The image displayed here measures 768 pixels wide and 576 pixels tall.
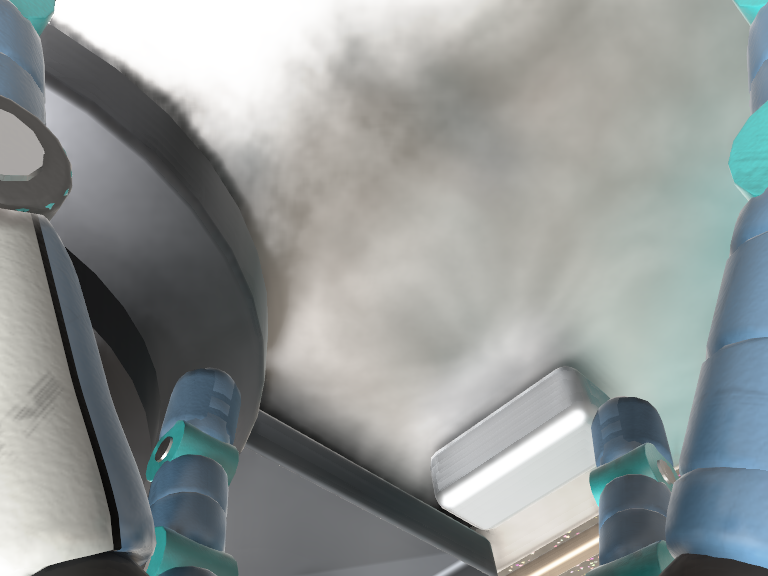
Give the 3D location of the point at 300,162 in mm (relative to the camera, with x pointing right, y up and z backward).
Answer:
(-21, 32, -175)

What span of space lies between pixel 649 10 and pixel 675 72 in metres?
0.02

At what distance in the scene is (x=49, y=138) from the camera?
0.216 feet

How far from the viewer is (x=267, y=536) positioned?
264mm

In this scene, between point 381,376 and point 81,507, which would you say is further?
point 381,376

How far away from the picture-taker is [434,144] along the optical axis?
175mm

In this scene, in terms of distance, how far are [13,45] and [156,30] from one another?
0.09m

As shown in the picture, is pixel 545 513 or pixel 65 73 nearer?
pixel 65 73

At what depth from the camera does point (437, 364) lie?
0.729 ft

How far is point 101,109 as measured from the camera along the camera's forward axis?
0.464 feet

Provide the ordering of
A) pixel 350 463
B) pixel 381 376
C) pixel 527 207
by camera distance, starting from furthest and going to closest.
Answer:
pixel 350 463 > pixel 381 376 > pixel 527 207

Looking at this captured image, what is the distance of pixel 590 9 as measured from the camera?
0.519 feet

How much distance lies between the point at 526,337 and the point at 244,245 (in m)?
0.10

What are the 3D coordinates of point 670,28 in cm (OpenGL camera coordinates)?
(6.8, 6.2, -16.3)

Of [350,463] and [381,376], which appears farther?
[350,463]

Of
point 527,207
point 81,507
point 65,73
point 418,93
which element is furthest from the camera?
point 527,207

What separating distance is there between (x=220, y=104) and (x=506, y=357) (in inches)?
4.70

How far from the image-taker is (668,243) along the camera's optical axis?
0.20 m

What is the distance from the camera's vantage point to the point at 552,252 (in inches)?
7.85

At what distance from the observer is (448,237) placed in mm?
193

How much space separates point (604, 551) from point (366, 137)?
0.11 meters

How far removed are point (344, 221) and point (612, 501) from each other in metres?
0.10

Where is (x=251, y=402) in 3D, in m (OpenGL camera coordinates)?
(-0.038, -0.032, -0.193)
